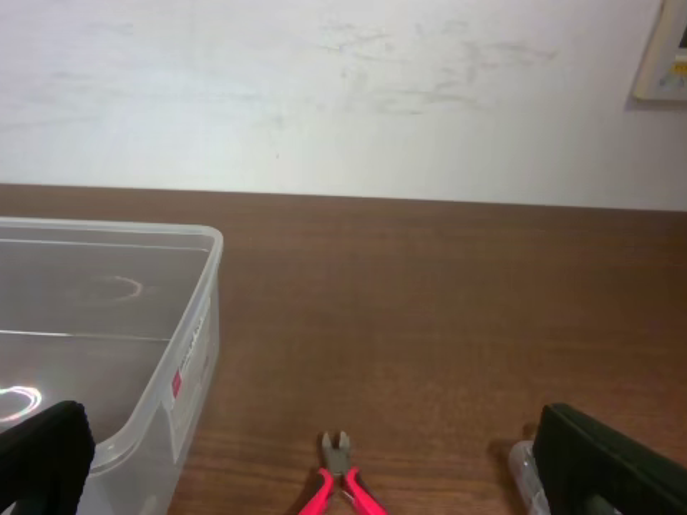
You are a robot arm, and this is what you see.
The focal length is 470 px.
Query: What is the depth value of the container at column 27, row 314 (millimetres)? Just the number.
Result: 362
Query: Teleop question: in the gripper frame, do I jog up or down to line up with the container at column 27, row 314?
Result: down
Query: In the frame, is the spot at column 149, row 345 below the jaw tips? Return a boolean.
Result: False
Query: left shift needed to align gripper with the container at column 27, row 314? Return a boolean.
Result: True
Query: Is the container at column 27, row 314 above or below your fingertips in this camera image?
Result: Above
